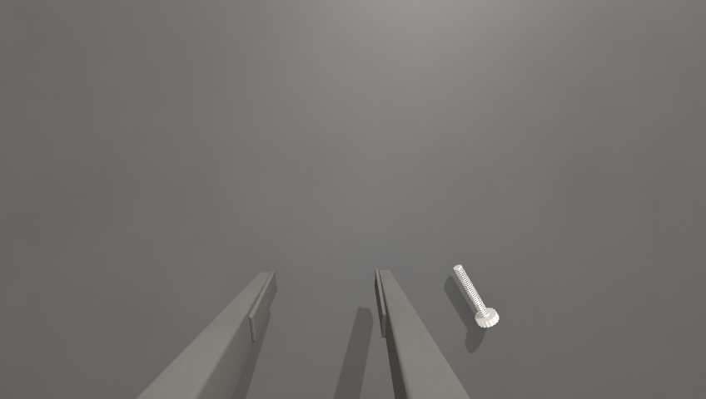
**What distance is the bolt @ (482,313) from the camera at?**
roughly 0.182m

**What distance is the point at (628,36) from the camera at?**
roughly 0.193m

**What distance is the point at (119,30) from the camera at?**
roughly 0.177m

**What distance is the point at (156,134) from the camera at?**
roughly 0.179m

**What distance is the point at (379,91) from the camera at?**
roughly 0.185m

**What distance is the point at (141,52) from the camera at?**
roughly 0.178m

